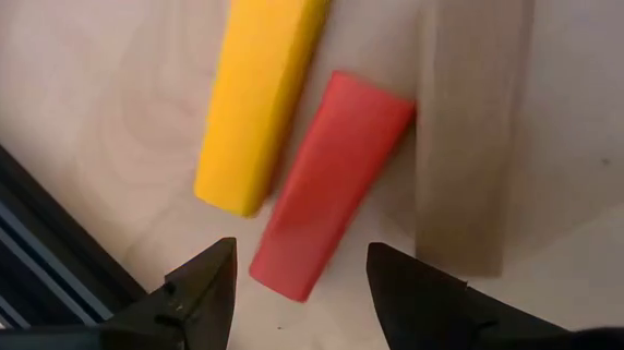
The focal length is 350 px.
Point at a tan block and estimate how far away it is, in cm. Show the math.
Location: (472, 130)
Opposite edges: (417, 130), (510, 139)
Size in pixels = √((510 − 417)² + (139 − 130)²) = 93 px
True size ≈ 2.4 cm
Depth = focal length × true size / size in pixels = 350 × 2.4 / 93 = 9.0 cm
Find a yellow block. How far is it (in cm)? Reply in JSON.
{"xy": [252, 98], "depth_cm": 10.9}
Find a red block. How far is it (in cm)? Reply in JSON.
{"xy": [328, 186], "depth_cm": 10.8}
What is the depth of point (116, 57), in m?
0.132
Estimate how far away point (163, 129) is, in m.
0.136
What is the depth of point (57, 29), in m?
0.137
